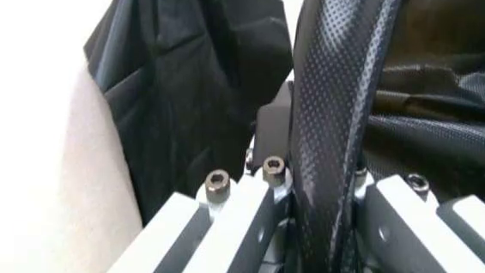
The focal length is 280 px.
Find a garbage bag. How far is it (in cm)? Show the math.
Position in the image: (190, 52)
Opposite edges: (92, 74), (282, 6)
Span in the image = sqrt((282 - 92)^2 + (74 - 6)^2) = 202 px
True span: about 25.3 cm
Distance from the camera = focal length * true span / span in the image = 280 * 25.3 / 202 = 35.1 cm
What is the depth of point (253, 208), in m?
0.076
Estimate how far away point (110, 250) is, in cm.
34.0
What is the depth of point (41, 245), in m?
0.295
